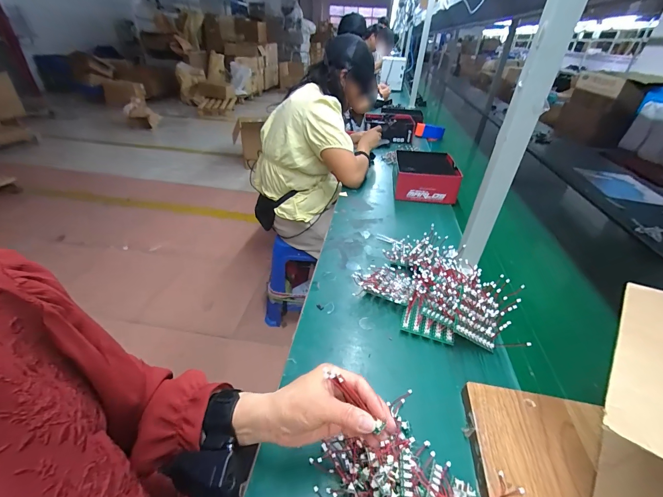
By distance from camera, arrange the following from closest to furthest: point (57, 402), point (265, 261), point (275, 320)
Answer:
point (57, 402), point (275, 320), point (265, 261)

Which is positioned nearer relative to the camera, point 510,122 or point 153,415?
point 153,415

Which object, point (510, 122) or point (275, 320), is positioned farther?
point (275, 320)

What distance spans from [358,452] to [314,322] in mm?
219

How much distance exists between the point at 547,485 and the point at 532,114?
0.499 meters

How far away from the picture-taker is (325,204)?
117.8 centimetres

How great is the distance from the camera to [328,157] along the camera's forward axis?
101.5 cm

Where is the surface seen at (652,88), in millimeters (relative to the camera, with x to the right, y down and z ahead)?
(1740, -866, 1654)

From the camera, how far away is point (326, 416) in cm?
29.4

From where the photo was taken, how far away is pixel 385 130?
4.715 ft

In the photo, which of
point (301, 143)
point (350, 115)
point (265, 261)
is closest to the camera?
point (301, 143)

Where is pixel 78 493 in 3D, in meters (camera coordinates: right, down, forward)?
(-0.157, 0.152, 0.189)

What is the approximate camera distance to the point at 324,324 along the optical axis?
532 mm

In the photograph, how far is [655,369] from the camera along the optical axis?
0.862ft

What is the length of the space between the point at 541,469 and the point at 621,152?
7.567ft

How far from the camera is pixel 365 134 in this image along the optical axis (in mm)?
1224

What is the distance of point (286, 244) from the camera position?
1.273 meters

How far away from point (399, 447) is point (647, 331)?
0.912 ft

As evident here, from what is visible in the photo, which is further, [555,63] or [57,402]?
[555,63]

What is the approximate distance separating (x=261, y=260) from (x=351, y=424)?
1664mm

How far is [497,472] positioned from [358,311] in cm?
29.5

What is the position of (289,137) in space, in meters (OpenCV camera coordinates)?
(-0.141, -0.370, 1.017)

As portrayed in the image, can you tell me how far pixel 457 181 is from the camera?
89.8cm
